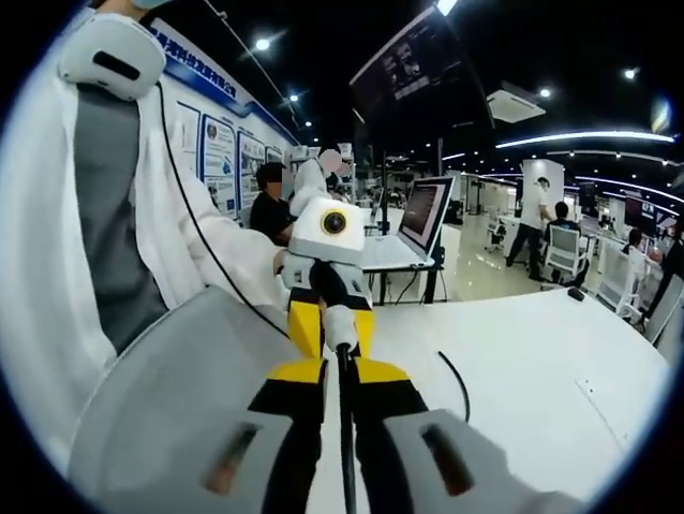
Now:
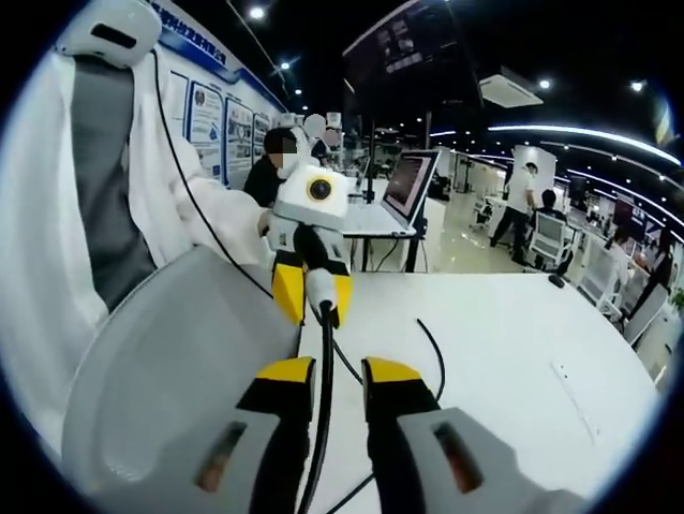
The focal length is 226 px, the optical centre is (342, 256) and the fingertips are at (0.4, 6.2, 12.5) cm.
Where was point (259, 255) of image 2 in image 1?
[275, 295]
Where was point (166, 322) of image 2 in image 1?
[178, 365]
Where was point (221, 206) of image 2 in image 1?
[234, 246]
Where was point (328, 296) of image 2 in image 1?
[347, 336]
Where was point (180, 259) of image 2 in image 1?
[192, 300]
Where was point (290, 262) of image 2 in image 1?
[305, 299]
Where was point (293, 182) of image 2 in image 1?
[306, 217]
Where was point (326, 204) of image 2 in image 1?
[341, 238]
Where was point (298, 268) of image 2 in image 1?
[314, 305]
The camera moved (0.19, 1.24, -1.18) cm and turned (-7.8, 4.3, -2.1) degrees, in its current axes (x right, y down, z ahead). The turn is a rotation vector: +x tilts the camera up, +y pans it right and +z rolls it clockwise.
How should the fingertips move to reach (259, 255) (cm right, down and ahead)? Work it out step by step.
Same point in image 1: (275, 295)
Lens distortion: small
Without the rotation = (275, 295) rotated by (7.8, -4.3, 2.1) degrees = (256, 262)
Parallax in y = 262 - 255 = 7 px, too small to triangulate
Estimated depth: about 30.3 cm
Right of the camera: about -11.6 cm
Down from the camera: about -0.1 cm
Offset = (right, down, depth) - fingertips = (-11.6, -0.1, 30.3) - (0.4, 6.2, 12.5) = (-12.0, -6.3, 17.8) cm
Would the fingertips close on that exact spot? no
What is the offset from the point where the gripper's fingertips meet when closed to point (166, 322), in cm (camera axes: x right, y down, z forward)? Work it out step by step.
Same point in image 1: (178, 365)
Lens distortion: too large to triangulate
Estimated depth: about 17.5 cm
Right of the camera: about -18.3 cm
Down from the camera: about 6.9 cm
Offset = (right, down, depth) - fingertips = (-18.3, 6.9, 17.5) - (0.4, 6.2, 12.5) = (-18.7, 0.7, 5.0) cm
Would the fingertips close on that exact spot? no
